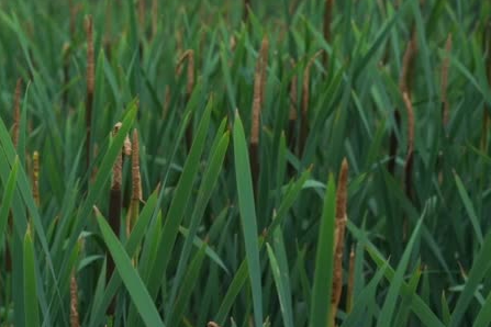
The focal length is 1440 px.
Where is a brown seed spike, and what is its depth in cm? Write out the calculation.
Pixel: (89, 83)
Edges: (88, 166), (89, 15)
Apparent size = sqrt((89 - 88)**2 + (166 - 15)**2) = 151 px
Physical size ~ 31.3 cm
Distance from the camera = focal length * physical size / apparent size = 1440 * 31.3 / 151 = 298.5 cm
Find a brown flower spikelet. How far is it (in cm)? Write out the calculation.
Pixel: (339, 236)
Edges: (334, 315), (344, 159)
Apparent size = sqrt((344 - 334)**2 + (315 - 159)**2) = 156 px
Physical size ~ 23.7 cm
Distance from the camera = focal length * physical size / apparent size = 1440 * 23.7 / 156 = 218.8 cm
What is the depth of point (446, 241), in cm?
301.3
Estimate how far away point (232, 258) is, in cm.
283.2
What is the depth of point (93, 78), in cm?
304.9
